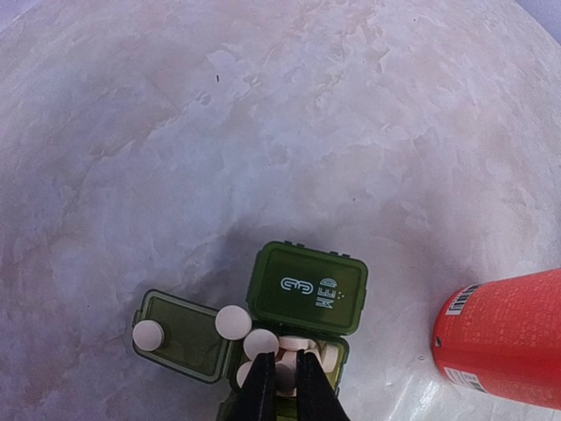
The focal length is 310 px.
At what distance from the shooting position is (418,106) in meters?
0.169

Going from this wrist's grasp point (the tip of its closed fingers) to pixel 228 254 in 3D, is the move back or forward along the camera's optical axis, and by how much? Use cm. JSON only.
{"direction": "forward", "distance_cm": 3.8}

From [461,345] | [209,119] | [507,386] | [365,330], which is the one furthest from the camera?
[209,119]

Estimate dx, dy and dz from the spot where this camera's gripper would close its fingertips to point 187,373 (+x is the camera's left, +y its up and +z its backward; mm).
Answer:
(37, -11, -9)

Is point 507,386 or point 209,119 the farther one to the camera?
point 209,119

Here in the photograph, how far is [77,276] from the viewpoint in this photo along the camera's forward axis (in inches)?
4.75

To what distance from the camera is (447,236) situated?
0.479 feet

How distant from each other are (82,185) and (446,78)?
0.768 ft

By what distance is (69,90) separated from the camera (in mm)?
149

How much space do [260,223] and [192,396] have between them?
0.083 m

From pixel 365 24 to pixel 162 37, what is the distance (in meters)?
0.139

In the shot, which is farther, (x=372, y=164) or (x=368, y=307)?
(x=372, y=164)

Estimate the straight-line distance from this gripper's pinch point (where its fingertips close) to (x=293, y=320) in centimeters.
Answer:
1.6

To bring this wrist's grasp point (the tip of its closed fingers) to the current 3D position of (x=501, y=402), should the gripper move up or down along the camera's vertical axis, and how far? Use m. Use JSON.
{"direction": "down", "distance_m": 0.058}

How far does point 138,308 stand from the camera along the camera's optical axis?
12.1 cm

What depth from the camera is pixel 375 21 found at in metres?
0.191

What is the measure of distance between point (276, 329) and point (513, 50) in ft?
1.053

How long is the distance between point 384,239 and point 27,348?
7.34 inches

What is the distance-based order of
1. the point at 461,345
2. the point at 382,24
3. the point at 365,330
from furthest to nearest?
the point at 382,24
the point at 365,330
the point at 461,345

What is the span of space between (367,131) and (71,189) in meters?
0.158

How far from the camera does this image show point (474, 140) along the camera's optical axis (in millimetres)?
168

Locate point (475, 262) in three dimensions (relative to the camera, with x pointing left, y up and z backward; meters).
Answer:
(-0.105, -0.028, -0.144)

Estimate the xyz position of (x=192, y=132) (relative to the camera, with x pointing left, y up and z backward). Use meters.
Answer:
(0.045, 0.040, -0.148)

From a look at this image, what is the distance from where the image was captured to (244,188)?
0.142 m

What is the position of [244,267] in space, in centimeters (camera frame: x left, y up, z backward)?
(1.6, -2.4, -13.1)

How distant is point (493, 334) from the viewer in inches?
3.49

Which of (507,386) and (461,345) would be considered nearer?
(507,386)
